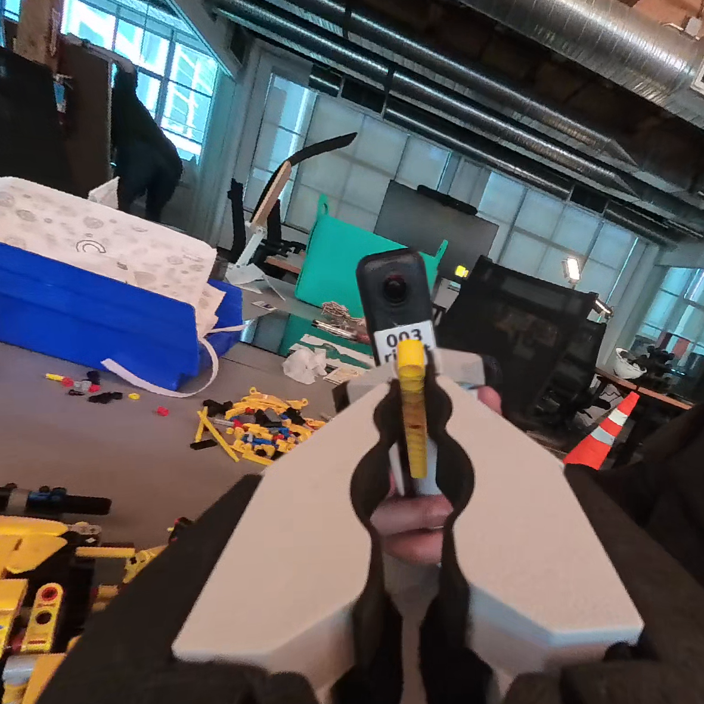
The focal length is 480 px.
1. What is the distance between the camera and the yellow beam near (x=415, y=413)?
14.4 centimeters
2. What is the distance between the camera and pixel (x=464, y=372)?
20.2 centimeters
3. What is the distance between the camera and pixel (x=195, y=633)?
6.4 centimeters
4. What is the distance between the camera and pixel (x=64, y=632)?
18.9 centimeters
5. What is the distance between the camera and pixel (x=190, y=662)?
6.0 centimeters
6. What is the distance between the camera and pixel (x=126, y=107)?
373.8 centimeters
